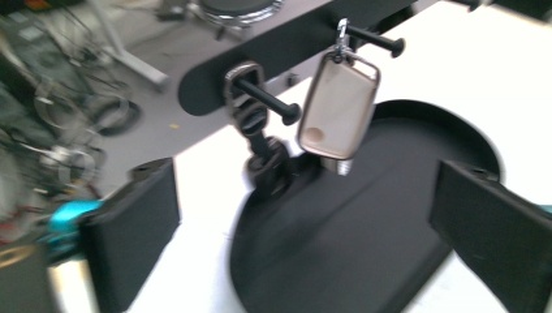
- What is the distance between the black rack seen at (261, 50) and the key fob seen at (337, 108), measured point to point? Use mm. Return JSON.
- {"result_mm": 65}
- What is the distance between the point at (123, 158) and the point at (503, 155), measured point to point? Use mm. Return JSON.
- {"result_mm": 1219}
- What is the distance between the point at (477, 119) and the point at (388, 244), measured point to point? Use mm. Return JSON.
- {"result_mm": 214}
